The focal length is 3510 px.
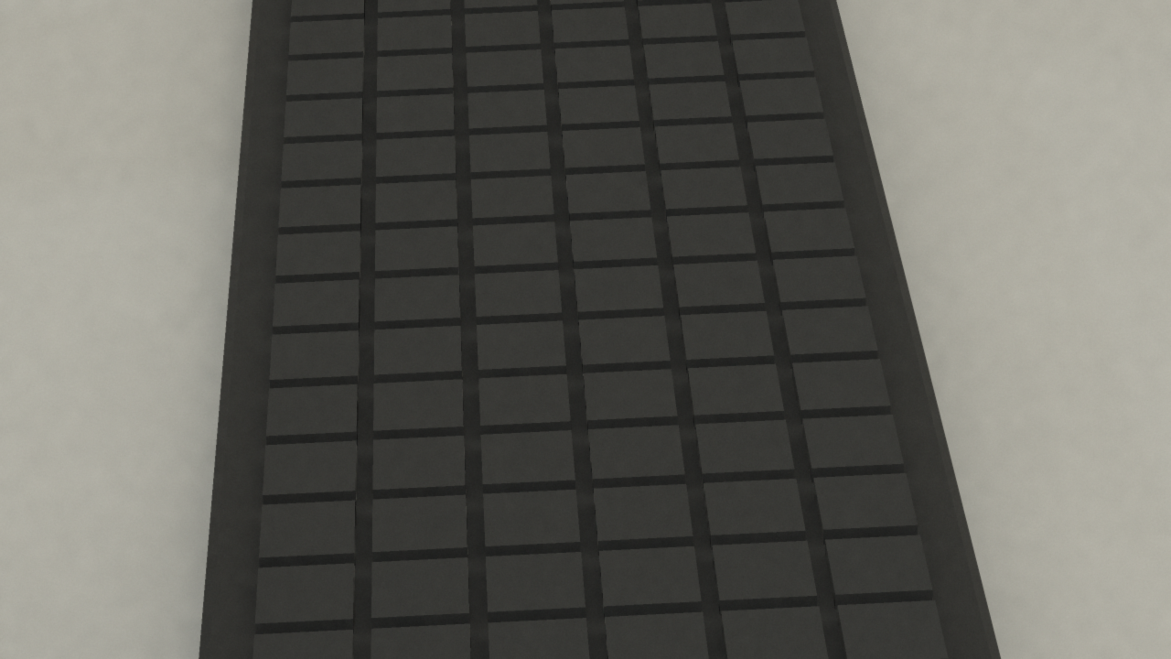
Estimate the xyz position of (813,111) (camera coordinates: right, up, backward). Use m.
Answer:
(0.047, 0.045, -0.723)

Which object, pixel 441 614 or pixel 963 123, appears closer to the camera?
pixel 441 614

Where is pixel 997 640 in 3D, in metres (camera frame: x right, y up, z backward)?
(0.069, -0.052, -0.592)

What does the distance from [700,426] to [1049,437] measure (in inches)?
2.75

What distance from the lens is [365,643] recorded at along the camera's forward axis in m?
0.572

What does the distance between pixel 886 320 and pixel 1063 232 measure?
0.071 m

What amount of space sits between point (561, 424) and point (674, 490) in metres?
0.030

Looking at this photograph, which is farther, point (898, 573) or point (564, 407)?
point (564, 407)

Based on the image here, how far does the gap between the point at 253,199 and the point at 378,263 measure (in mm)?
42

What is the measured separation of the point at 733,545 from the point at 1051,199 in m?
0.165

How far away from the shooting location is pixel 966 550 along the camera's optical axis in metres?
0.591

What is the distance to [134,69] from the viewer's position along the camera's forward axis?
78.6cm

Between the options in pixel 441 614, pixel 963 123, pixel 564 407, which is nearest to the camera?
pixel 441 614

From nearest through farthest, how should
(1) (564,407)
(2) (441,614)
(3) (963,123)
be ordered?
(2) (441,614), (1) (564,407), (3) (963,123)

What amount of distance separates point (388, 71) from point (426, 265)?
8.4cm

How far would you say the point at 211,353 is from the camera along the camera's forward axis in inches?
26.74

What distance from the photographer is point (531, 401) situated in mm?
629

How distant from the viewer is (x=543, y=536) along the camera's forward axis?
0.592 metres

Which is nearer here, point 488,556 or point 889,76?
point 488,556

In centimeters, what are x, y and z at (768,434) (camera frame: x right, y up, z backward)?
(3.2, -1.8, -61.7)

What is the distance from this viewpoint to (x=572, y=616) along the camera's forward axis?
1.886 ft

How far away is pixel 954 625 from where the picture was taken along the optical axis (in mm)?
572

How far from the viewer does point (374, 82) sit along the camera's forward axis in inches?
29.37
